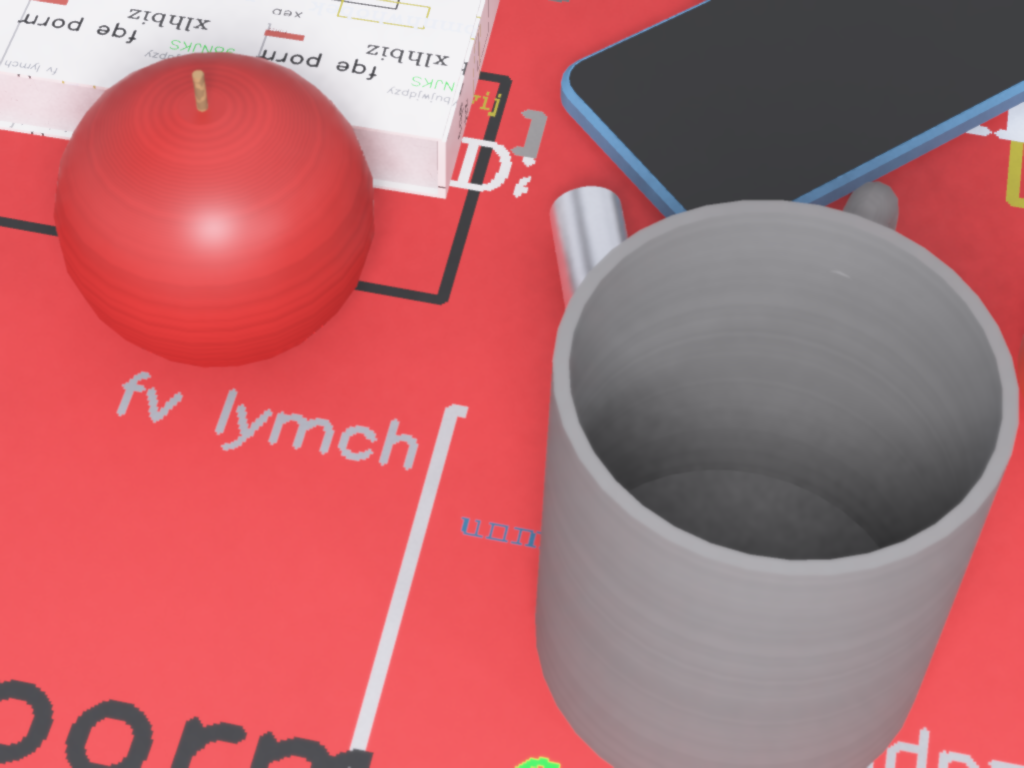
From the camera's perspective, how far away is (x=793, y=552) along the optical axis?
466mm

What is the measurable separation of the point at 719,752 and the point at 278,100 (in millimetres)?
173

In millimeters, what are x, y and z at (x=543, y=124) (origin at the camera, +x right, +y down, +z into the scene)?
(8, -69, 549)

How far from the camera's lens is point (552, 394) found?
38.4 cm

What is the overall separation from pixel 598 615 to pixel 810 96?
20.1 centimetres

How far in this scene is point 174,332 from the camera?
0.46 m

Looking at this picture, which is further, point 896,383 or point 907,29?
point 907,29

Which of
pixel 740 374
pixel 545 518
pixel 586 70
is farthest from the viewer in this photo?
pixel 586 70

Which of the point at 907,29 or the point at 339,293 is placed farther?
the point at 907,29

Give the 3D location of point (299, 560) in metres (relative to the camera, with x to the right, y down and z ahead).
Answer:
(-0.048, 0.040, 0.466)

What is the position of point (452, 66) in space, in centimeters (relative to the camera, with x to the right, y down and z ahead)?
(-1.5, -8.2, 52.9)

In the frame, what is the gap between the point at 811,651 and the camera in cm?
37.9

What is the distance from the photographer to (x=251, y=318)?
45.9 centimetres

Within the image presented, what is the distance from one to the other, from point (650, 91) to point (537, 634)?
166mm

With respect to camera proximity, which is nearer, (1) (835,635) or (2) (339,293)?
(1) (835,635)

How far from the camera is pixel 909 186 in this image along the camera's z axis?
21.21 inches

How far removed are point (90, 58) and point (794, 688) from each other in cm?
25.5

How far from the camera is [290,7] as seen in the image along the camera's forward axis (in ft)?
1.77

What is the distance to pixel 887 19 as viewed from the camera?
0.56 metres

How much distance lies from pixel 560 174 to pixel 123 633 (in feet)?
0.56

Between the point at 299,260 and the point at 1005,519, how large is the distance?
0.17 metres

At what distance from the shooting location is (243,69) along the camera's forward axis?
1.529 feet

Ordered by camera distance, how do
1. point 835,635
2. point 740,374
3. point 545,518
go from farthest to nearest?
point 740,374
point 545,518
point 835,635
